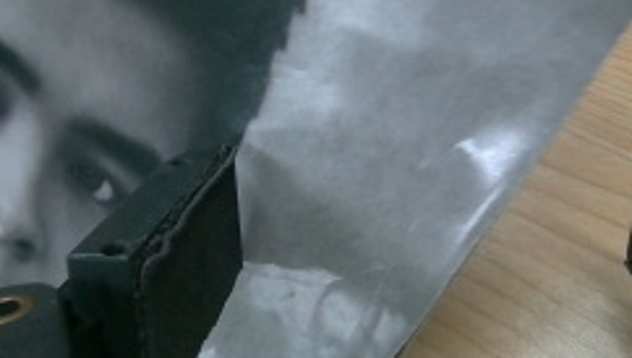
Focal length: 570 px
**How much distance separates the camera from the spot at (x=622, y=301)? Give it in inches.**
4.4 inches.

**Find the distance between the spot at (x=434, y=335) and the camera. Give it in inches.**
4.9 inches.

**Of the spot at (x=591, y=139) and the spot at (x=105, y=293), which sits deeper in the scene?**
The spot at (x=591, y=139).

**If you measured straight from the spot at (x=591, y=139) to the spot at (x=622, y=301) with a ruler, what would you get? Give it in inches.**
1.6 inches.

**Report the depth value at the spot at (x=231, y=233). Give it in inches.**
3.7 inches.

**Is the spot at (x=171, y=327) less than 1 inch away from where the picture was taken?**
No.

**Estimate depth: the spot at (x=471, y=330). Give it in inches.**
4.8 inches.

